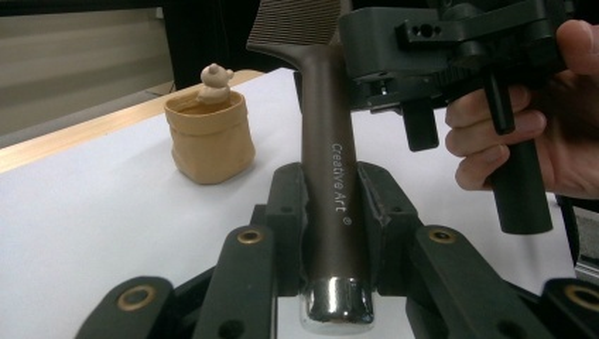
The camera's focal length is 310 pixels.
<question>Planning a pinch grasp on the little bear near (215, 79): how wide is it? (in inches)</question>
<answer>That'd be about 1.0 in.</answer>
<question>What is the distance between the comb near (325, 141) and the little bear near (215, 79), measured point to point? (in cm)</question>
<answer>Around 25.1 cm.</answer>
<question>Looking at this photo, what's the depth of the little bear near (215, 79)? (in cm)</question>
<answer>I'd say 30.6 cm.</answer>
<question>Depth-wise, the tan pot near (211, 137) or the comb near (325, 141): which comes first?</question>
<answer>That's the comb.</answer>
